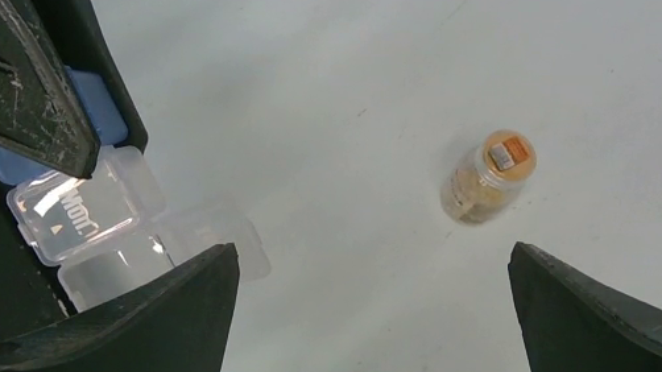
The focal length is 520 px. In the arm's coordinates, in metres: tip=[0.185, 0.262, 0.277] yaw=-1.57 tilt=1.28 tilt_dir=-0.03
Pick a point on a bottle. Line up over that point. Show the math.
Bottle: at (485, 181)
Going straight down, the gripper lands at: (341, 348)
Error right in the image ≈ 0.096 m
Error up in the image ≈ 0.104 m
Image right, in the arm's axes = (cos(yaw), sin(yaw)) = (cos(-1.57), sin(-1.57)) = (0.001, -1.000)
Image up, in the arm's axes = (-sin(yaw), cos(yaw)) = (1.000, 0.001)
Move = error right × image right + error up × image up = 0.096 × (0.001, -1.000) + 0.104 × (1.000, 0.001) = (0.104, -0.096) m
Goal = tip + move = (0.185, 0.262) + (0.104, -0.096) = (0.289, 0.166) m
Distance to move = √(0.104² + (-0.096)²) = 0.142 m
Lined up before moving (within 0.02 m)? 0.142 ≥ 0.02, so no
